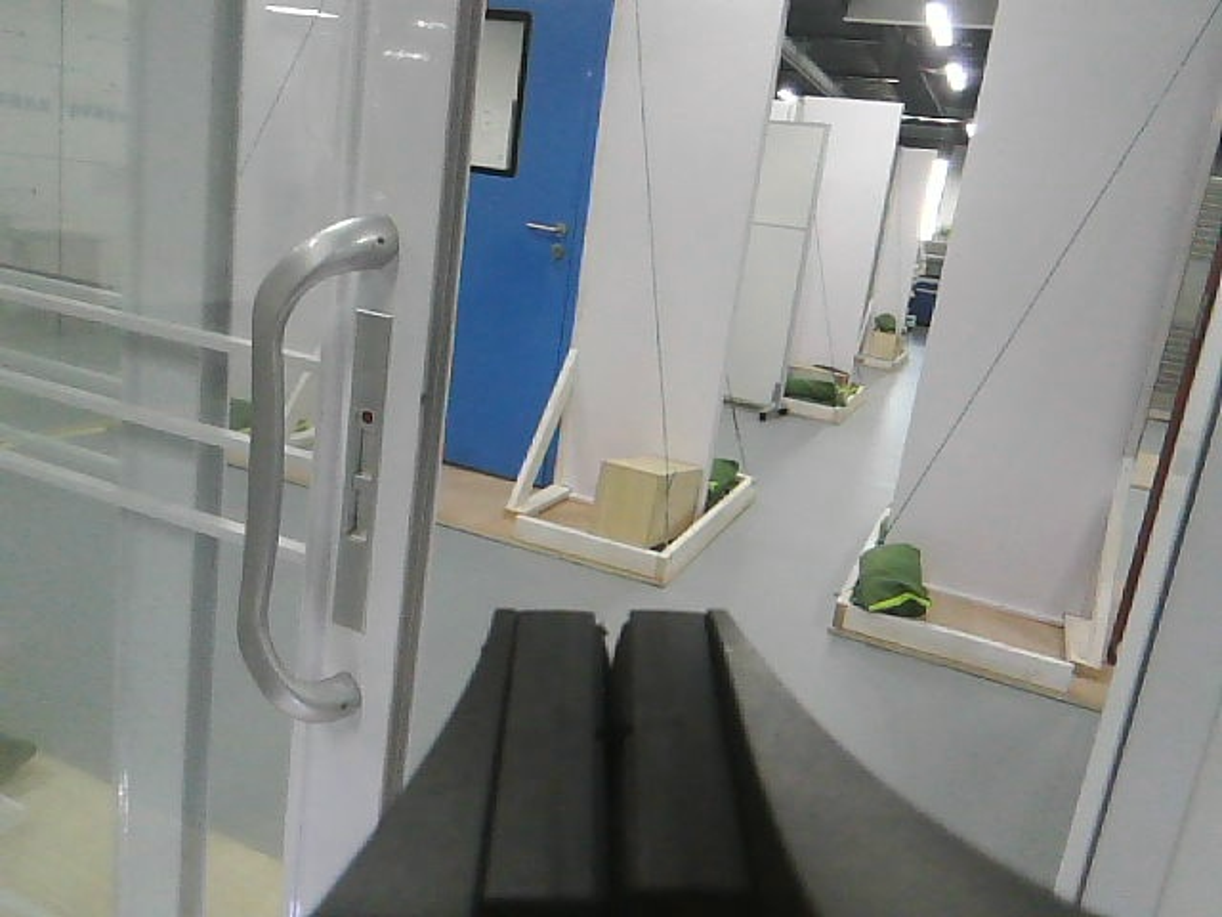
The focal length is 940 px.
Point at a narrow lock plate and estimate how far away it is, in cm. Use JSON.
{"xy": [367, 415], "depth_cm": 59.6}
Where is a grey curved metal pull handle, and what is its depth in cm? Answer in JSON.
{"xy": [363, 243], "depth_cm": 55.6}
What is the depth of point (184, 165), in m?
0.656
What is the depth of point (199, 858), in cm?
75.8
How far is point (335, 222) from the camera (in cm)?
60.3
